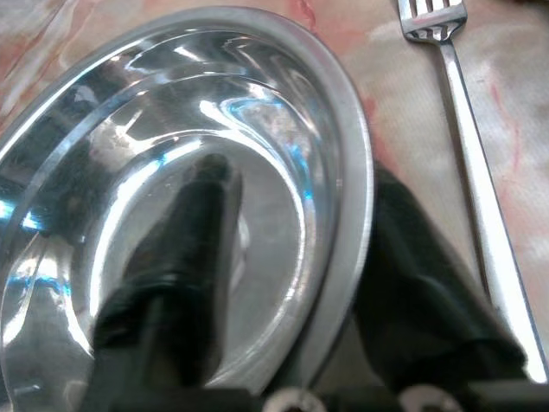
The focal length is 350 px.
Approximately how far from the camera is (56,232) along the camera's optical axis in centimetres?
14.8

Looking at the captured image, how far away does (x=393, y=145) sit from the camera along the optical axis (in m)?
0.124

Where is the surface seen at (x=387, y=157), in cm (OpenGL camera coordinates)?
(3.7, 1.6, -11.5)

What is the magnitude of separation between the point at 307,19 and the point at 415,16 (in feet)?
0.182

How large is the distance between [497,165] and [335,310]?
0.082 m

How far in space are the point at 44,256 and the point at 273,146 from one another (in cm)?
10.5

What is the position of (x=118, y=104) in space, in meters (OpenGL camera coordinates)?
(-0.069, 0.045, -0.153)

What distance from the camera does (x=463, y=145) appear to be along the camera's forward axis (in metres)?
0.112

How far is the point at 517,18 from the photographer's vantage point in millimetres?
129

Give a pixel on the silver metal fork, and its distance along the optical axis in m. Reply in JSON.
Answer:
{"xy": [469, 163], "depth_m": 0.109}

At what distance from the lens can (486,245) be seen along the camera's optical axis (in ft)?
0.320

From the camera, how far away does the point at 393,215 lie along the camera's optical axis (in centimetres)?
6.9

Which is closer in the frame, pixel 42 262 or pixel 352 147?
pixel 352 147

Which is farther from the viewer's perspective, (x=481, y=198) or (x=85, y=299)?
(x=85, y=299)

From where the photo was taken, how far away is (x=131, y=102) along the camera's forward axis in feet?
0.499

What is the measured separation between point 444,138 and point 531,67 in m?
0.039

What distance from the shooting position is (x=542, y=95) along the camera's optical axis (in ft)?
0.374

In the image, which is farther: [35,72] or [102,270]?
[35,72]
